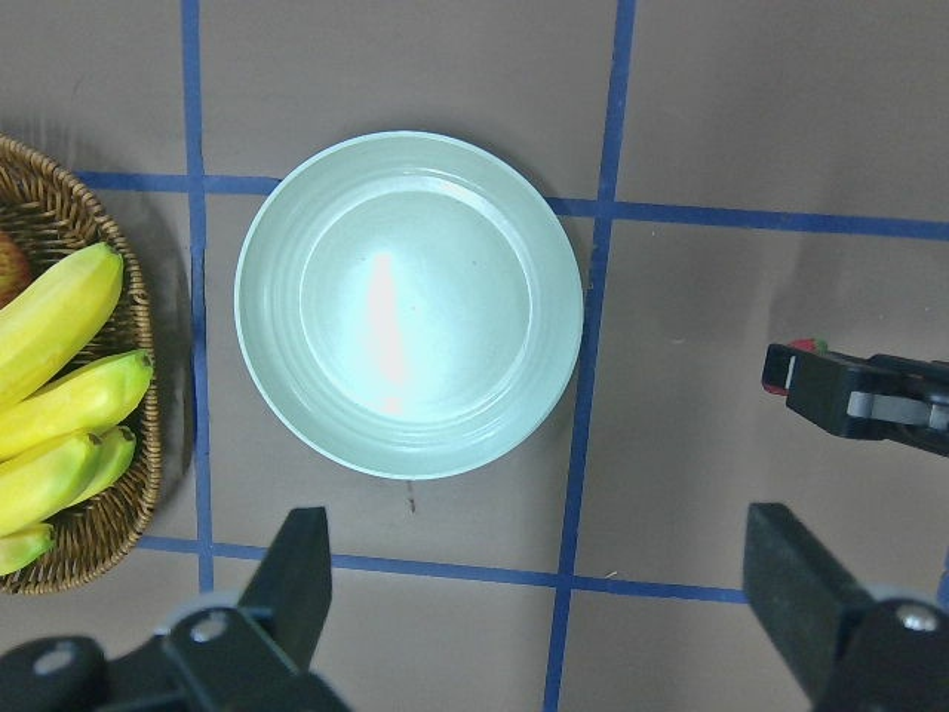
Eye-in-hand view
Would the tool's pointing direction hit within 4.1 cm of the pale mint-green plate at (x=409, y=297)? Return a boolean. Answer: false
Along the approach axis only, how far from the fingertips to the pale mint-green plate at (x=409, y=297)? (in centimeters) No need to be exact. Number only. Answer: 26
